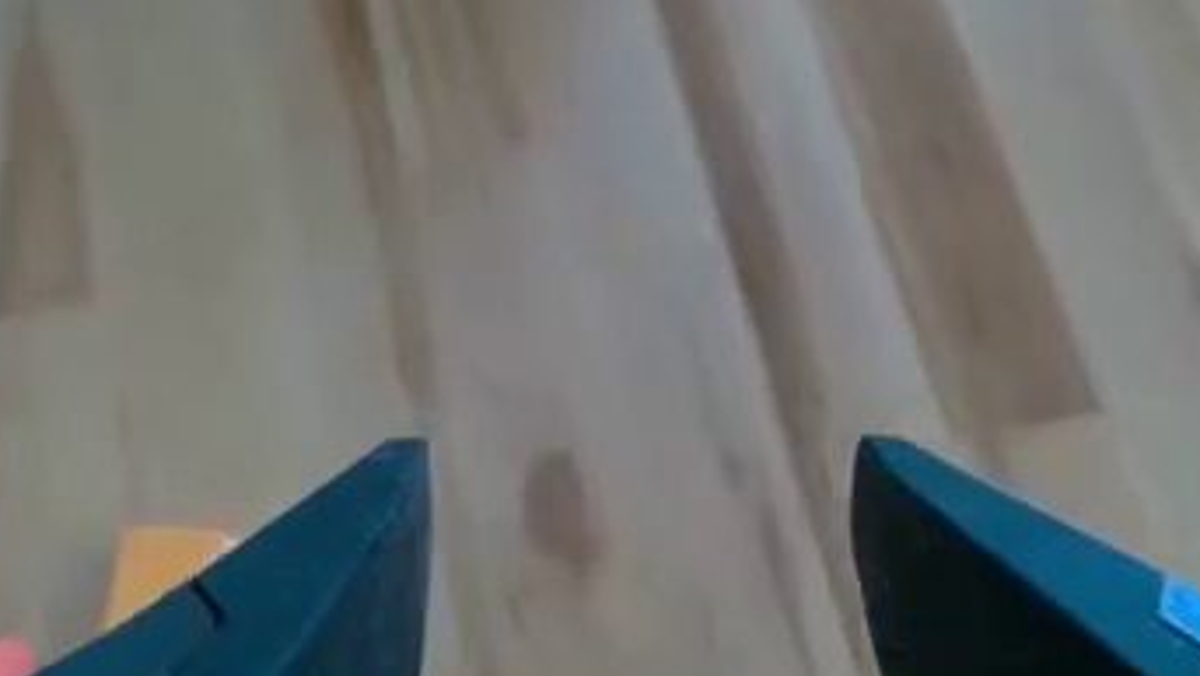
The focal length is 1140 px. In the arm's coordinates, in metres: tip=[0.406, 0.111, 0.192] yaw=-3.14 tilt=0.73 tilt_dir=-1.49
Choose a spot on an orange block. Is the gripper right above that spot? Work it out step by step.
Orange block: pixel (162, 555)
Going straight down, the gripper lands at: (641, 638)
Gap right in the image ~ -0.123 m
Gap up in the image ~ 0.019 m
Image right, in the arm's axes = (cos(yaw), sin(yaw)) = (cos(-3.14), sin(-3.14)) = (-1.000, -0.002)
Image up, in the arm's axes = (-sin(yaw), cos(yaw)) = (0.002, -1.000)
Move = gap right * image right + gap up * image up = -0.123 * (-1.000, -0.002) + 0.019 * (0.002, -1.000) = (0.123, -0.019) m
New position = tip + move = (0.406, 0.111) + (0.123, -0.019) = (0.529, 0.092) m
Length of the move = sqrt(0.123**2 + (-0.019)**2) = 0.124 m
Lined up (within 0.02 m)? 0.124 >= 0.02, so no
